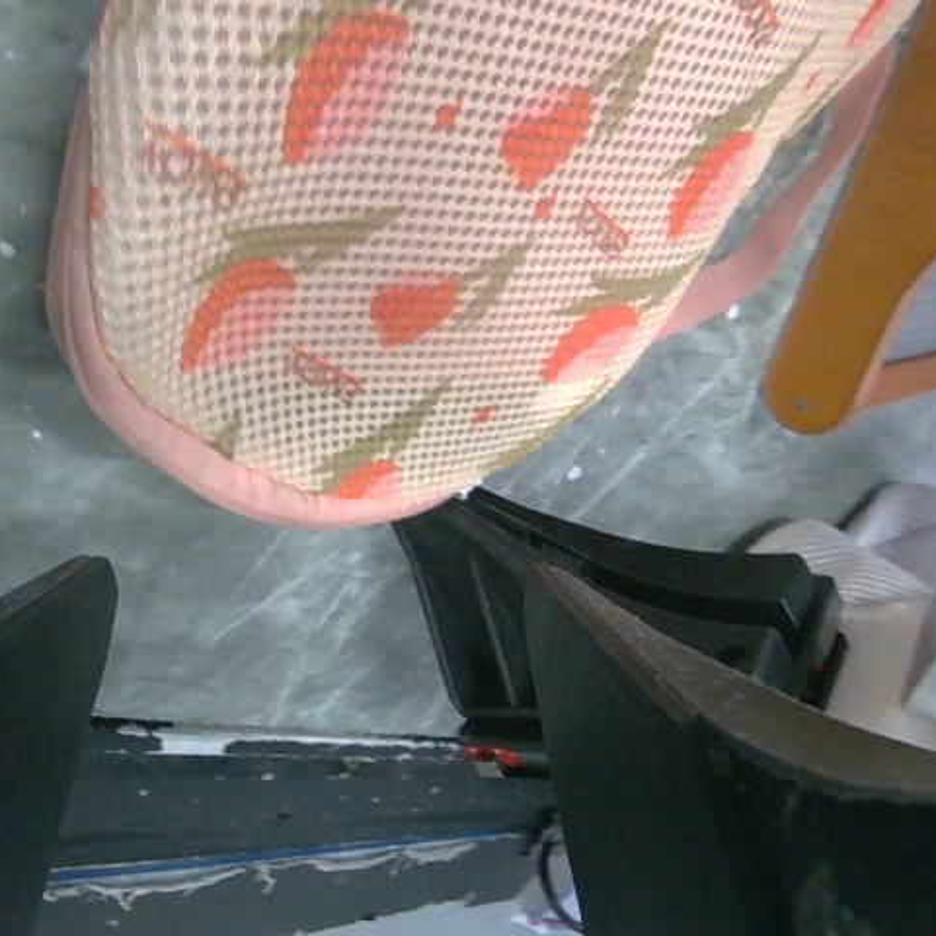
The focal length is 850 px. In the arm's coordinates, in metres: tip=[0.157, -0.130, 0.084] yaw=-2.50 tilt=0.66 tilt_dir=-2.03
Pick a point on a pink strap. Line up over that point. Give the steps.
Pink strap: at (741, 272)
Going straight down, the gripper lands at: (210, 461)
Error right in the image ≈ 0.246 m
Error up in the image ≈ -0.022 m (measured parallel to the ground, though from here the point appears above the landing spot)
Image right, in the arm's axes = (cos(yaw), sin(yaw)) = (cos(-2.50), sin(-2.50)) = (-0.801, -0.598)
Image up, in the arm's axes = (-sin(yaw), cos(yaw)) = (0.598, -0.801)
Move = error right × image right + error up × image up = 0.246 × (-0.801, -0.598) + (-0.022) × (0.598, -0.801) = (-0.210, -0.129) m
Target = tip + move = (0.157, -0.130) + (-0.210, -0.129) = (-0.053, -0.259) m
Distance to move = √((-0.210)² + (-0.129)²) = 0.246 m
Lined up before moving (within 0.02 m)? 0.246 ≥ 0.02, so no
